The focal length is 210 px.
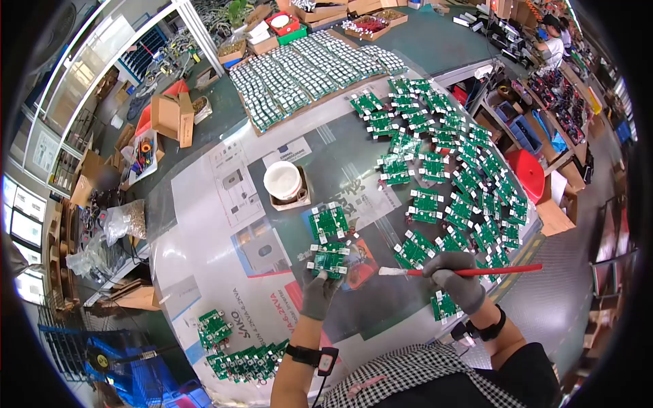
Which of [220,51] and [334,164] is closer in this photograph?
[334,164]

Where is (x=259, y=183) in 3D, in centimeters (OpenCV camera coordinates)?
(-20.4, -3.8, 64.7)

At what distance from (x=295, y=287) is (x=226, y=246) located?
0.847 ft

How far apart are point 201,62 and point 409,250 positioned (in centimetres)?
166.0

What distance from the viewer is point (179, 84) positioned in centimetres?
81.3

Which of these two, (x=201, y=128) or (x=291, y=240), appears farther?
(x=201, y=128)

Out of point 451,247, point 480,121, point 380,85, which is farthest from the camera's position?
point 480,121

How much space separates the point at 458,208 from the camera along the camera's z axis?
514mm

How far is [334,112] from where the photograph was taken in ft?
2.264

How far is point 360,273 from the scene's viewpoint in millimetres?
527

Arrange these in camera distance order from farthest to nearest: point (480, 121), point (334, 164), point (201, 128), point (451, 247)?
point (480, 121)
point (201, 128)
point (334, 164)
point (451, 247)

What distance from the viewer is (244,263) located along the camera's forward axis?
58.1 cm

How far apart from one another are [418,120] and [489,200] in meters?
0.348

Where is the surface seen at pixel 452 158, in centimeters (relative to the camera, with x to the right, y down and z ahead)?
(42.7, -12.2, 58.8)

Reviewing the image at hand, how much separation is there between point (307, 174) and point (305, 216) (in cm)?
13.2

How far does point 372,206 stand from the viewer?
0.576m

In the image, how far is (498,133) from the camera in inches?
44.58

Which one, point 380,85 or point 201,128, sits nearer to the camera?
point 380,85

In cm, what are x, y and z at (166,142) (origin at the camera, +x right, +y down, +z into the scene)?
(-78.7, -26.9, 81.5)

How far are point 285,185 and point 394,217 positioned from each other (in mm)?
317

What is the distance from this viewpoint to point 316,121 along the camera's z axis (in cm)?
68.5

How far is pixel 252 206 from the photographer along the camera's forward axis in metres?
0.631

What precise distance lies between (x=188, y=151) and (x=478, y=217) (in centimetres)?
111.1
